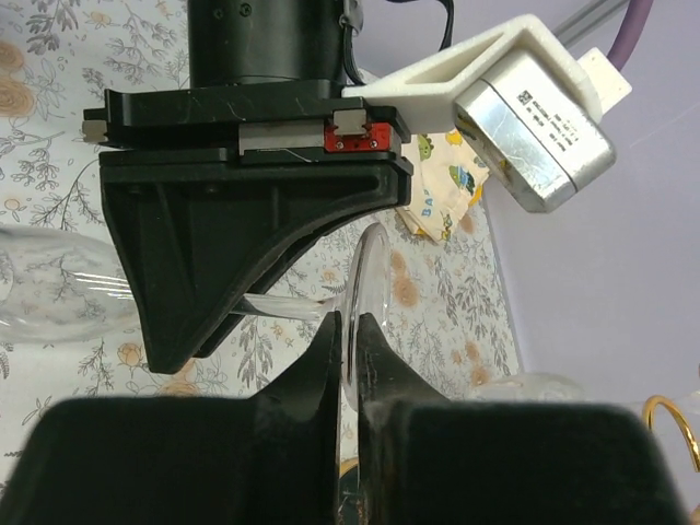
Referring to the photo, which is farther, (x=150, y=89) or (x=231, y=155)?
(x=150, y=89)

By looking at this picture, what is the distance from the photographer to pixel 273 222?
140mm

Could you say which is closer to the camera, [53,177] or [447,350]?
[53,177]

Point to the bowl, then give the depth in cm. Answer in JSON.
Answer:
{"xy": [49, 290], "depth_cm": 32.0}

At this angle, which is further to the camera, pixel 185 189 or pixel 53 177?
pixel 53 177

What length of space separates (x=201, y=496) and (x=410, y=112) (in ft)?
0.39

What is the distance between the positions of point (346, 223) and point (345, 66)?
5.8 centimetres

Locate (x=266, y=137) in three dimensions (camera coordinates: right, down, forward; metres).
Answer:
(-0.027, -0.040, 0.131)

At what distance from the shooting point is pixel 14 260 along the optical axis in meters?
0.31

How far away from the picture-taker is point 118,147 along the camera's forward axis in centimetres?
13.7

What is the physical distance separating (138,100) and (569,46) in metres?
0.79

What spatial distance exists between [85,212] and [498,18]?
663 millimetres

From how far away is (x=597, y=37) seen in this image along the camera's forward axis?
0.68m

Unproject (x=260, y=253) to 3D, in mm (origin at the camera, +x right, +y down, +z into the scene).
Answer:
(-31, -5, 142)

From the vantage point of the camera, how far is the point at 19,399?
11.37 inches

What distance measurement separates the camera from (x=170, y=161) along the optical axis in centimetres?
13.6

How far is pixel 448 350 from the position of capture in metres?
0.58

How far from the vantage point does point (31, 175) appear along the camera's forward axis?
33.8 centimetres
